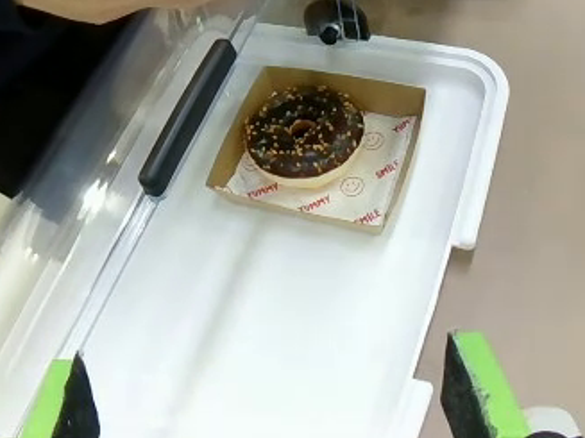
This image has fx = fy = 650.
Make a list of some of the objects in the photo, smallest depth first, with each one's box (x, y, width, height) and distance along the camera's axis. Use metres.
- cardboard food box: [206, 66, 220, 168]; 0.478 m
- white printed paper: [225, 113, 192, 114]; 0.480 m
- chocolate donut: [245, 86, 120, 100]; 0.494 m

